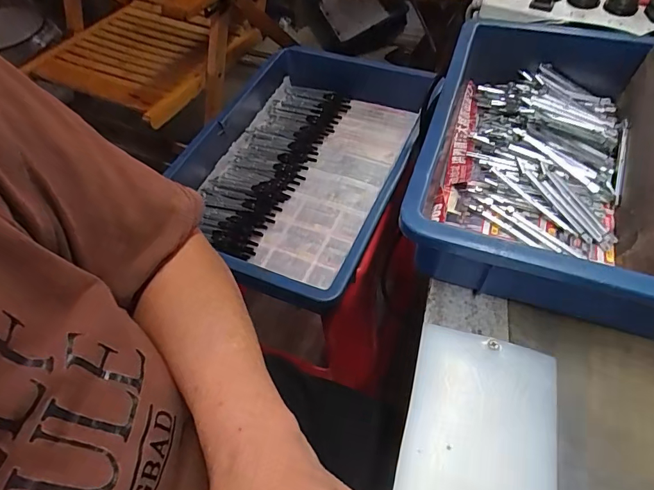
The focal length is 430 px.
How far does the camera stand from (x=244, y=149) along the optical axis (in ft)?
2.188

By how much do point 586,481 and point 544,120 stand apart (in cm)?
29.4

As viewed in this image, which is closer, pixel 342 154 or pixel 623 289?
pixel 623 289

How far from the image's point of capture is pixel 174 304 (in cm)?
25.8

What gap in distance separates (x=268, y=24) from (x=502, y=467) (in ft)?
3.661

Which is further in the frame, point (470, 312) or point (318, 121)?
point (318, 121)

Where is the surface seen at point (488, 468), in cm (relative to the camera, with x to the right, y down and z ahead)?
(9.9, 13.7, 26.6)

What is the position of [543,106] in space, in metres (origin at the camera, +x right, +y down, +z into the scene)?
(0.202, -0.129, 0.403)

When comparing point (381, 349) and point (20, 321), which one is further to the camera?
point (381, 349)

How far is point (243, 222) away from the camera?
0.568 meters

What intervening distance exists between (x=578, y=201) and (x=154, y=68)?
3.368 ft

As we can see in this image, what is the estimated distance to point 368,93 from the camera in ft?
2.493

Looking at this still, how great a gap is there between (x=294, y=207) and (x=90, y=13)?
93.9cm

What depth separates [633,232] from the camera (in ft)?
1.093

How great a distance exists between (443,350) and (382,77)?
51.8 centimetres

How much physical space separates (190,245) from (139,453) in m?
0.134

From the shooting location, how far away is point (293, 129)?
2.260ft

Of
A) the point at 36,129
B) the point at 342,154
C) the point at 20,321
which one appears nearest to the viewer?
the point at 20,321

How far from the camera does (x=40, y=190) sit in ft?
0.639

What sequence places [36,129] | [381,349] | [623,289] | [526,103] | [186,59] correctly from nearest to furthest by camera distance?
[36,129], [623,289], [526,103], [381,349], [186,59]

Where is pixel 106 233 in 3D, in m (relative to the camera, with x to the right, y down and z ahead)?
(-0.120, -0.006, 0.235)

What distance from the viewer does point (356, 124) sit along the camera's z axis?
695 millimetres

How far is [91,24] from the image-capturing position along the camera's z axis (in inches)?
43.93
